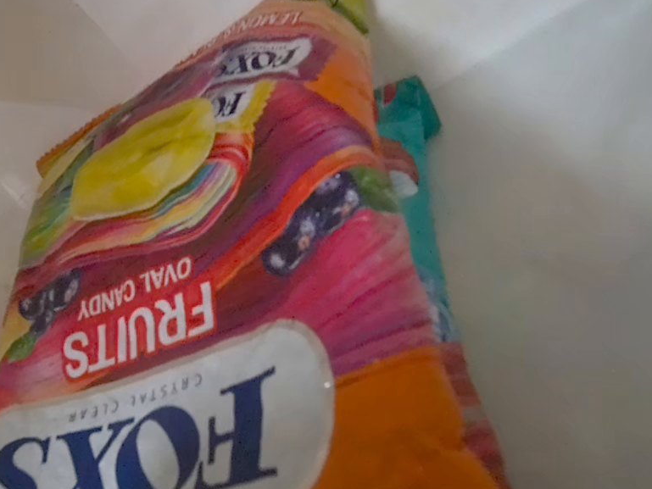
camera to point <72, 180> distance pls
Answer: 0.164 m
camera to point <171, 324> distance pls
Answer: 0.123 m
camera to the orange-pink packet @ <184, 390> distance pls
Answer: 0.113 m
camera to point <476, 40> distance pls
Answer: 0.180 m
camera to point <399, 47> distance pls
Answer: 0.189 m
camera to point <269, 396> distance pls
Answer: 0.105 m
